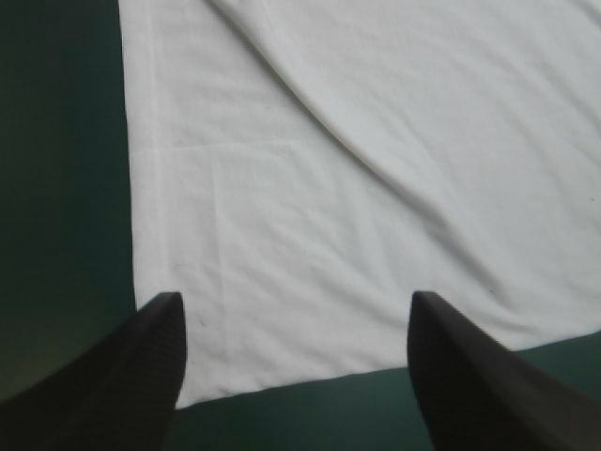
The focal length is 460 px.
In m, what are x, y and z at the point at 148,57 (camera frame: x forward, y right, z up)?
(0.327, -0.103, 0.101)

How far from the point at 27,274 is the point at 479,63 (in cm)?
34.2

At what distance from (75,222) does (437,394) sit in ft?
0.860

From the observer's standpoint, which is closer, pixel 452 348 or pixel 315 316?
pixel 452 348

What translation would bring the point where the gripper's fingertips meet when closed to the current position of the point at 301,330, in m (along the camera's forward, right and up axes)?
(0.174, 0.002, -0.049)

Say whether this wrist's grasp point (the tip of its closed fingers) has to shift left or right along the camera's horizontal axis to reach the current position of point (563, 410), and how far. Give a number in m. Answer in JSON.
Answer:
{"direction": "right", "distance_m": 0.037}

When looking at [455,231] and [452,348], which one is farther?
[455,231]

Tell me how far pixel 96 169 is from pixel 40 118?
0.052 m

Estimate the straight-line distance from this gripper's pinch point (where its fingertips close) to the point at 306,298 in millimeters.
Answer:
182

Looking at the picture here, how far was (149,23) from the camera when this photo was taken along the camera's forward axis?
33.5 cm

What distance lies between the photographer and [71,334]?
0.281 m

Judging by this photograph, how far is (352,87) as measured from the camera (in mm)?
338

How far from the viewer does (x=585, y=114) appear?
34.7 cm

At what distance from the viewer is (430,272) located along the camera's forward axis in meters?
0.310

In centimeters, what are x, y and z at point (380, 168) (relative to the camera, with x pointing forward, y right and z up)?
(32.5, 5.9, 2.4)

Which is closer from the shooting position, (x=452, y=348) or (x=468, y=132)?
(x=452, y=348)

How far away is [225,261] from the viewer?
29.9 cm

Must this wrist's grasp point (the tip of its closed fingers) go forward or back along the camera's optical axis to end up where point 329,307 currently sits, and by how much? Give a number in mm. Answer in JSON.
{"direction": "forward", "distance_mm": 179}

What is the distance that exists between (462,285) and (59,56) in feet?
1.031

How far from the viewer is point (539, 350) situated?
0.998 ft

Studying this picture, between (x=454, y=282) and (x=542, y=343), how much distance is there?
2.65 inches

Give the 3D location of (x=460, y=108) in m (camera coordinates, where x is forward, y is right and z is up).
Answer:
(0.341, 0.120, 0.069)

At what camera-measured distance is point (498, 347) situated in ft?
0.295

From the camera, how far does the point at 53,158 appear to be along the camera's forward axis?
306 millimetres

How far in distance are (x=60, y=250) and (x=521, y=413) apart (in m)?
0.288
